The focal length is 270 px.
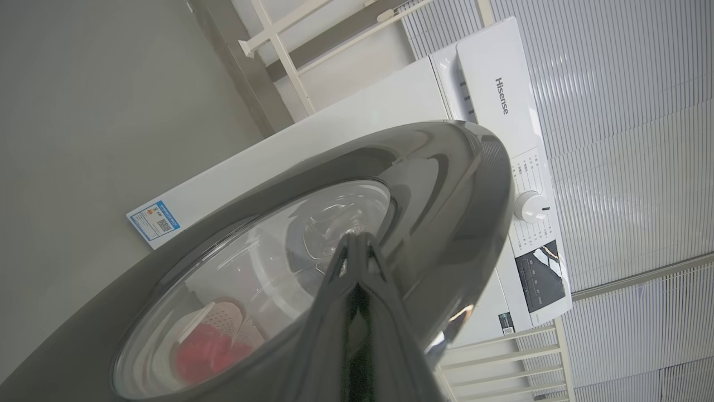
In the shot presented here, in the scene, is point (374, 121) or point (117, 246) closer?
point (374, 121)

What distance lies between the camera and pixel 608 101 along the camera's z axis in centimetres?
89.2

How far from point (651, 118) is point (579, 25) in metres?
0.437

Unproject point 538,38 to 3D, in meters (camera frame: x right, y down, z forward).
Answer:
(0.572, -0.495, 0.833)

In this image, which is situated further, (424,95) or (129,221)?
(129,221)

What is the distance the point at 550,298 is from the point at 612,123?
32.64 inches

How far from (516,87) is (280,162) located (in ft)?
1.120

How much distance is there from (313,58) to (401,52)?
0.293 metres

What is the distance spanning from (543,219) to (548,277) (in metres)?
0.122

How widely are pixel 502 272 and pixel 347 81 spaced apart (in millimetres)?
758

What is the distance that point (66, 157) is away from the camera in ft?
1.530

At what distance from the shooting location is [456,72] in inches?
13.23

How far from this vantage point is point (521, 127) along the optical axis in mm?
363

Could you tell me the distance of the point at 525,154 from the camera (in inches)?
14.97

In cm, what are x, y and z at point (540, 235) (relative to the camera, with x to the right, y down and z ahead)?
(29.9, 6.6, 43.8)

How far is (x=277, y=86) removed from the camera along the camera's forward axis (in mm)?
974

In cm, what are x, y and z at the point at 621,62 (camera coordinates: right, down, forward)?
(85.7, -43.3, 83.6)

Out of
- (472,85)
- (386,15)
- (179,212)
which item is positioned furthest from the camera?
(386,15)

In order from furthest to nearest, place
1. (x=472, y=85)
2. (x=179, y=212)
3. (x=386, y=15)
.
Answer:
(x=386, y=15) > (x=179, y=212) > (x=472, y=85)

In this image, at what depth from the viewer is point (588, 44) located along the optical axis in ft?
2.711

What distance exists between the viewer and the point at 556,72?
872 mm

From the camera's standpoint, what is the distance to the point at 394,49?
0.871 meters

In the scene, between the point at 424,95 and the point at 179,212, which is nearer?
the point at 424,95
